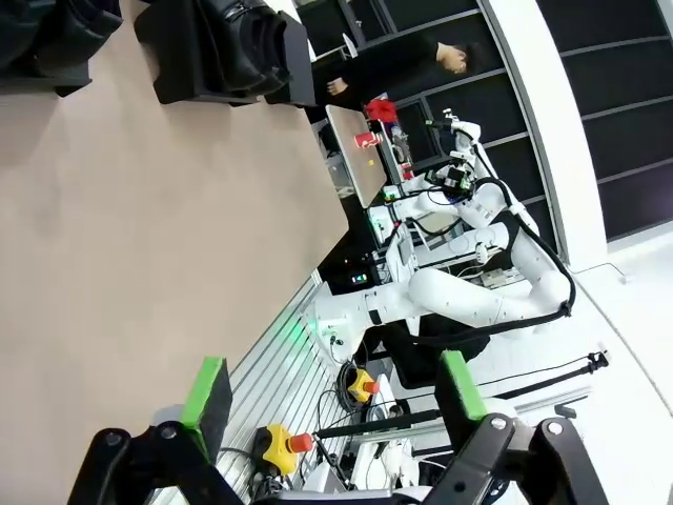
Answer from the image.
Pixel (281, 107) lies at roughly 94 cm from the camera.
Pixel (619, 470) appears at a camera distance of 171 cm.
In terms of distance to the camera, between pixel (404, 22) and pixel (633, 467) the larger belongs to pixel (404, 22).
Looking at pixel (588, 161) and pixel (602, 411), the camera sits closer to pixel (602, 411).
Pixel (500, 22) is at a depth of 349 cm.
The Euclidean distance from pixel (602, 411) to pixel (619, 470) measures 57 cm.
